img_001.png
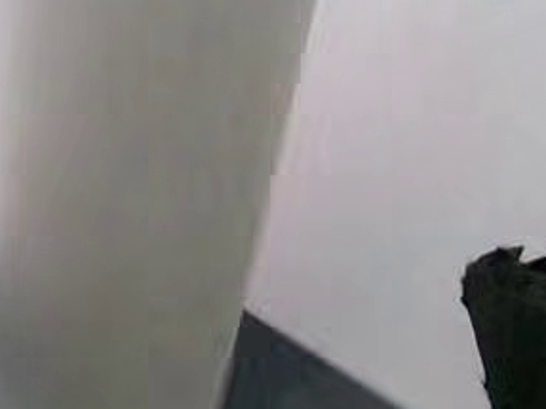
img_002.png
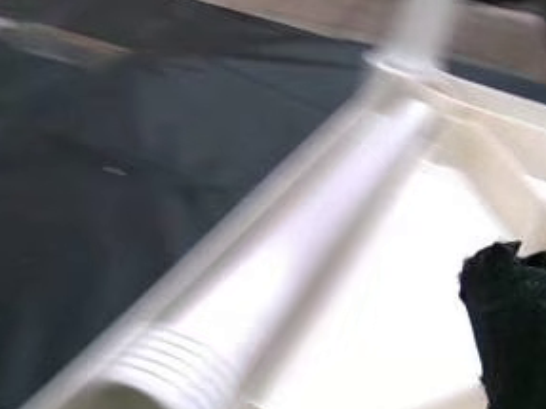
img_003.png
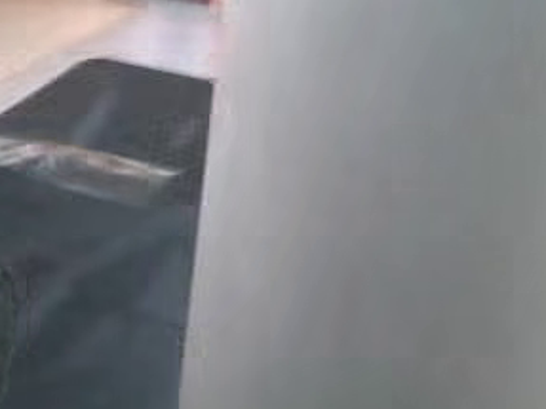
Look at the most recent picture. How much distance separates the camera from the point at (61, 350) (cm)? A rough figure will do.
Approx. 34 centimetres

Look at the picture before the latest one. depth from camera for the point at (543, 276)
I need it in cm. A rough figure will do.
Approx. 9 centimetres

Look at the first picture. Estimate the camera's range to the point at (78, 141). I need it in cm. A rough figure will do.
Approx. 7 centimetres

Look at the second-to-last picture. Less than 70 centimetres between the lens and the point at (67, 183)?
Yes

